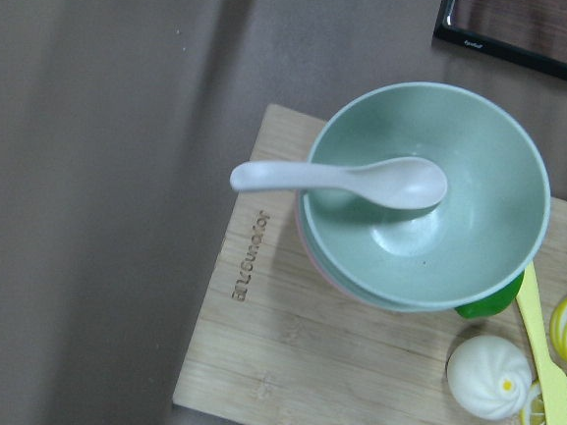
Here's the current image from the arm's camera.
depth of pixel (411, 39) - 400 mm
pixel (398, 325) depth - 354 mm
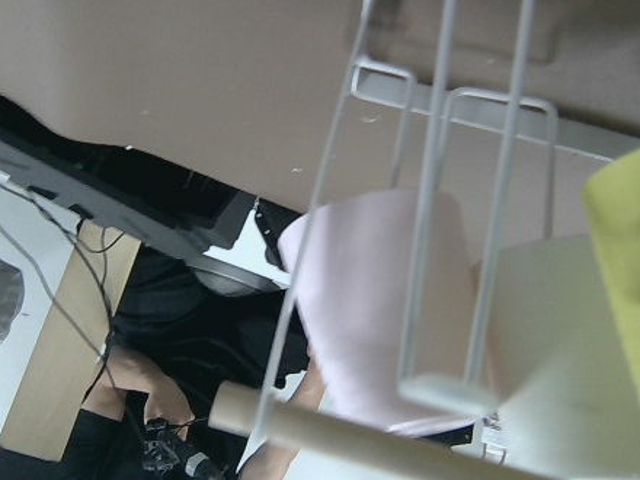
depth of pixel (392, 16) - 280 mm
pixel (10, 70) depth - 421 mm
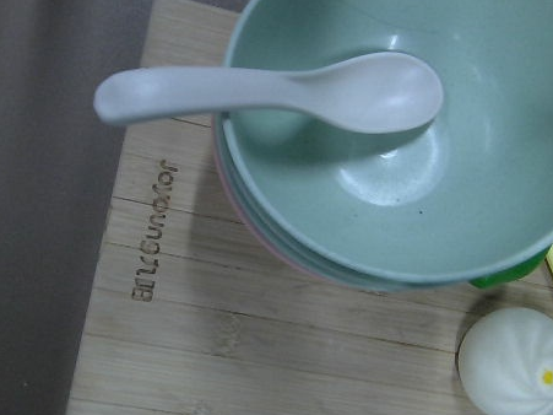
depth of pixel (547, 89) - 223 mm
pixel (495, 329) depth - 292 mm
